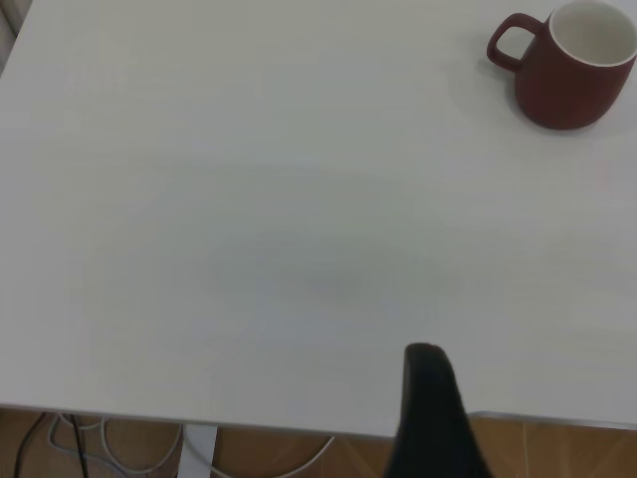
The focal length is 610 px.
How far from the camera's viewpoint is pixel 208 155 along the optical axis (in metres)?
0.552

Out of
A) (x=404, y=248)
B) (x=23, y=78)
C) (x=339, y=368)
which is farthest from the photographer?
(x=23, y=78)

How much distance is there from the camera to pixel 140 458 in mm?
1443

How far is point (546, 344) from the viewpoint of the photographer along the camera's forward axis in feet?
1.602

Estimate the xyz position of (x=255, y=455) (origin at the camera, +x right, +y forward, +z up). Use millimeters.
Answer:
(-161, 1414, -483)

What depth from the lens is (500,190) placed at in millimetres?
550

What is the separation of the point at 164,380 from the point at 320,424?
12.2 centimetres

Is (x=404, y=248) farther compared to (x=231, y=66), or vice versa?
(x=231, y=66)

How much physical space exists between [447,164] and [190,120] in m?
0.241

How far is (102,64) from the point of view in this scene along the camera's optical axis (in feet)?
1.941

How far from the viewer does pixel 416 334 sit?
487 mm

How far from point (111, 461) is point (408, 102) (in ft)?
3.971

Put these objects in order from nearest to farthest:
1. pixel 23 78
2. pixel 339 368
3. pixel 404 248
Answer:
pixel 339 368 < pixel 404 248 < pixel 23 78

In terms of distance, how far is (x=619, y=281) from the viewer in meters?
0.516

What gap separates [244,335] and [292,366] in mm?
46

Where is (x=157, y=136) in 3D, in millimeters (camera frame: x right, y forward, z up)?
(-153, 558, 100)

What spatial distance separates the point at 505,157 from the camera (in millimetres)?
566

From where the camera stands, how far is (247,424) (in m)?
0.450

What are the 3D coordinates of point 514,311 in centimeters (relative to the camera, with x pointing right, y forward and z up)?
(15.4, 49.9, -5.3)

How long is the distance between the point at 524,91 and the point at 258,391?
365mm

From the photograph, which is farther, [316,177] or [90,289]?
[316,177]

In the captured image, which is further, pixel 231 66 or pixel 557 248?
pixel 231 66

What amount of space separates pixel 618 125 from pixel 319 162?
290 millimetres
